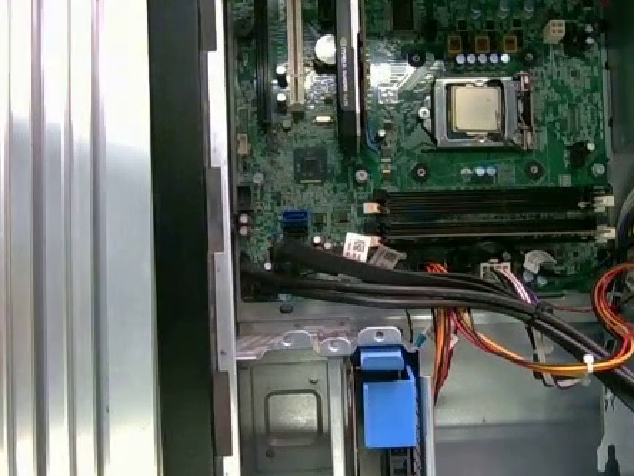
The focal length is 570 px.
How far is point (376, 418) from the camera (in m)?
0.223
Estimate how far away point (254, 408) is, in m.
0.372
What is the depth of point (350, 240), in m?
0.296
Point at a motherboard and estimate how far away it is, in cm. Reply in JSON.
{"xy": [419, 97], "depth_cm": 36.7}
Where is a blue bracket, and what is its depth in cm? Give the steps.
Position in the image: (390, 393)
Edges: (387, 347), (392, 448)
Span in pixels = √((392 − 387)² + (448 − 347)²) = 101 px
Physical span ≈ 4.0 cm
Distance from the camera = focal length × physical span ÷ span in pixels = 570 × 4.0 ÷ 101 = 22.6 cm
